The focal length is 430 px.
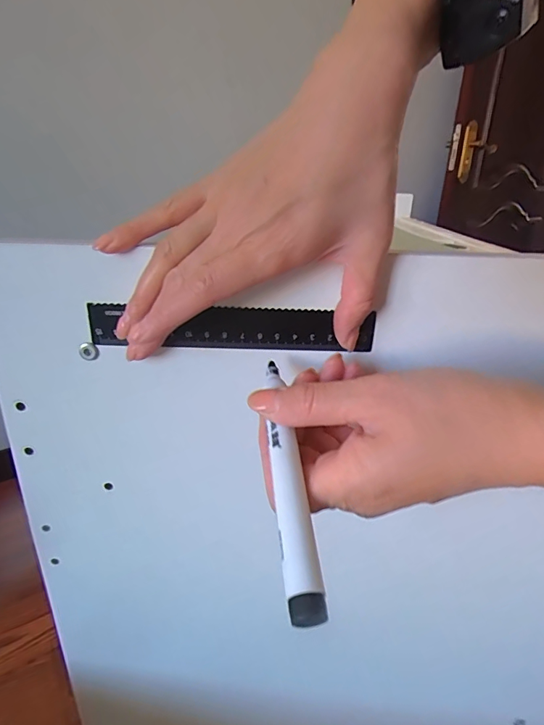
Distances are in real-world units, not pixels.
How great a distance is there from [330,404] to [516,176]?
200.1 centimetres

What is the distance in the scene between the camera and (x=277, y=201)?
20.1cm

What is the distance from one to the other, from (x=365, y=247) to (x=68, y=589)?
320 millimetres

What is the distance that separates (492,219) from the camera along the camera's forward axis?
1819 mm

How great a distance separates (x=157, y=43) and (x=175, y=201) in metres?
0.081

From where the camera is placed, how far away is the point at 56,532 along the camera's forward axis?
30.4 cm

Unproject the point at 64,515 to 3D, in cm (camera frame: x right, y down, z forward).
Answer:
(-14.4, 10.5, 30.0)

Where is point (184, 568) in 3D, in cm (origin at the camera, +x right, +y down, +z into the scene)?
(-7.3, 17.2, 36.1)

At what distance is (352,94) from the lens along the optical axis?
0.645 feet

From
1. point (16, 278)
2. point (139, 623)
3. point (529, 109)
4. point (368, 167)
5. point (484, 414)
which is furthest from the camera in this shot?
point (529, 109)

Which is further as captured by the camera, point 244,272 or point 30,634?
point 30,634

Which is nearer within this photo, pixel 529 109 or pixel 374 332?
pixel 374 332

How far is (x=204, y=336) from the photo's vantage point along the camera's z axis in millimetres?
246

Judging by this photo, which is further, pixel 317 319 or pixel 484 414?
pixel 317 319

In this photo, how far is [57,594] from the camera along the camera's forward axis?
323 mm

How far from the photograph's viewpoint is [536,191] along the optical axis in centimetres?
190.0

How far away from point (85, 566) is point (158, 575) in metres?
0.059

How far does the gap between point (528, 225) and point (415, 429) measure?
2220 mm

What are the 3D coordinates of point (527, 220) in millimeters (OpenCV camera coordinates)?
(1152, -639, 1956)

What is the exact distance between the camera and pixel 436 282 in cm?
23.7

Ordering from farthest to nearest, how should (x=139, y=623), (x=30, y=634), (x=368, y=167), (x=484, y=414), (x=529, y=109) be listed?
1. (x=529, y=109)
2. (x=30, y=634)
3. (x=139, y=623)
4. (x=368, y=167)
5. (x=484, y=414)

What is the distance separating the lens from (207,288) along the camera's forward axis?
0.663 feet

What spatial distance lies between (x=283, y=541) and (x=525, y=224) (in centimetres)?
223.1
